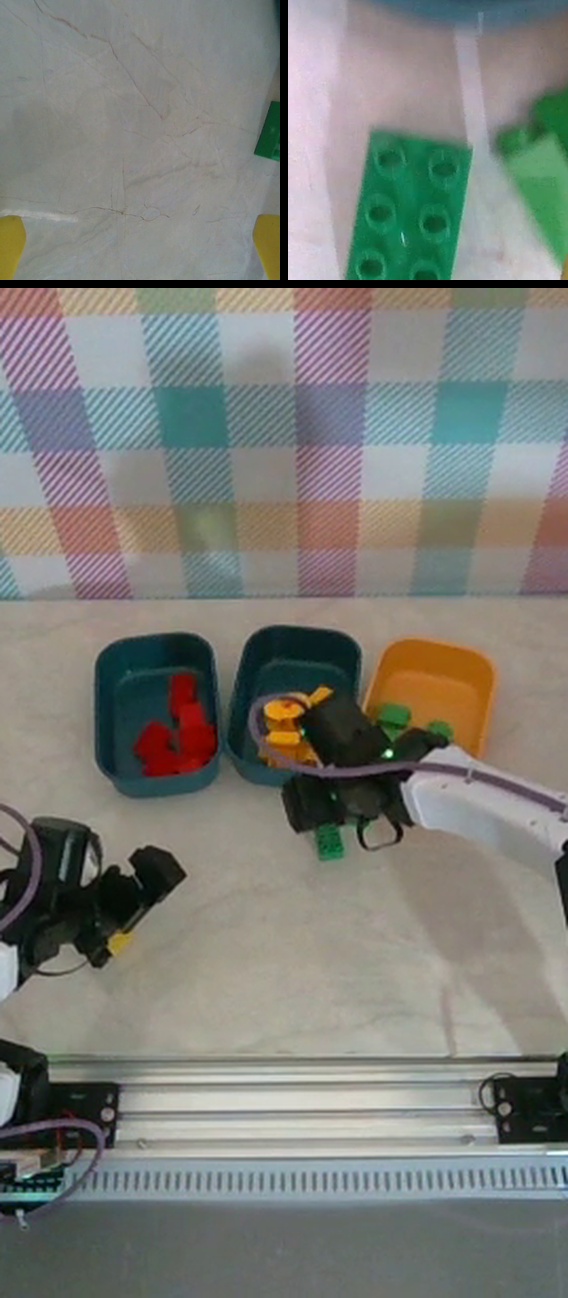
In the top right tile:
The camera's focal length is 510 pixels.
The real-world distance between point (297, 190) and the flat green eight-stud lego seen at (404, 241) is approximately 4 centimeters.
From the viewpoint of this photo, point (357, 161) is 17 centimeters away.
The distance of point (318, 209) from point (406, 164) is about 4 centimeters.
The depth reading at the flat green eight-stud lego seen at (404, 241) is 15 centimeters.
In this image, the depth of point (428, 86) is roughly 17 centimeters.
